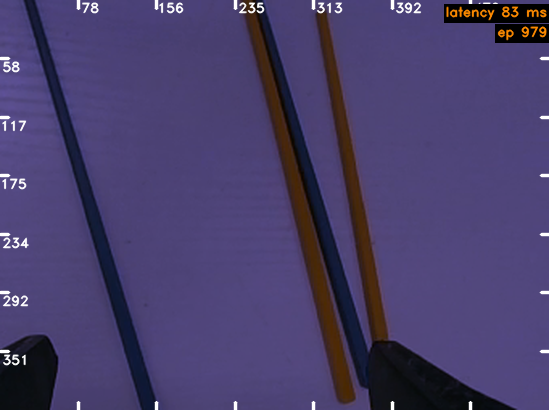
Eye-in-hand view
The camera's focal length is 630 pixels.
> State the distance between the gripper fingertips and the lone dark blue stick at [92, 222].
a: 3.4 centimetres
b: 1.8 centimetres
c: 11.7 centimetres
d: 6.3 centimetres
c
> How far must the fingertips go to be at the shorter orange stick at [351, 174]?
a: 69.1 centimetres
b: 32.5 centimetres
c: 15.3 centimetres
c
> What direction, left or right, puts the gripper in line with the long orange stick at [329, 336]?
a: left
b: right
b
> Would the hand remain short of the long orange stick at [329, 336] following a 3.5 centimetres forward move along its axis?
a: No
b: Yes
b
